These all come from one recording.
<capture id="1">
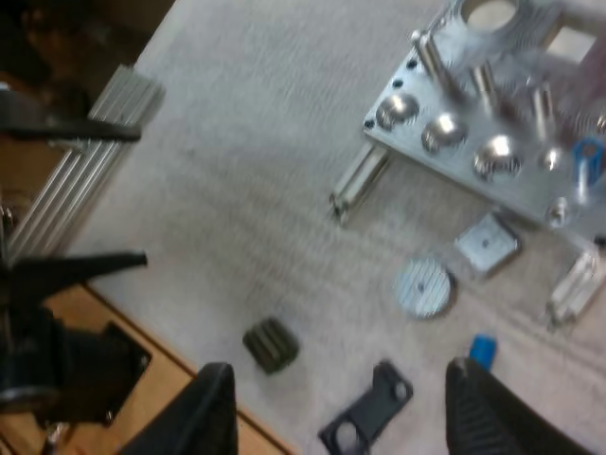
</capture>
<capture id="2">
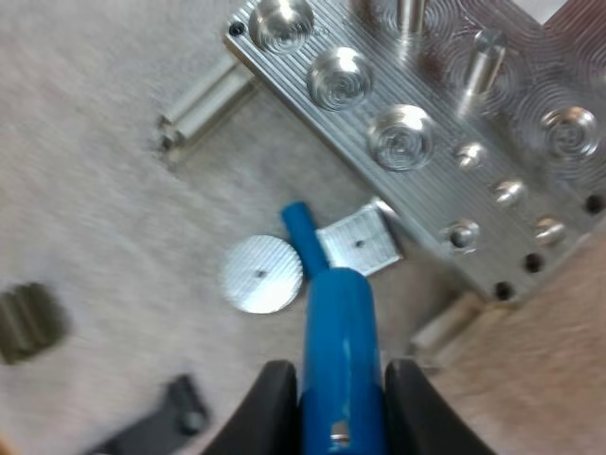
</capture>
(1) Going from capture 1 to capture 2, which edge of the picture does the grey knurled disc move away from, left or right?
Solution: right
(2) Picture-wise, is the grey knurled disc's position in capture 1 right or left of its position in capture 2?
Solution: right
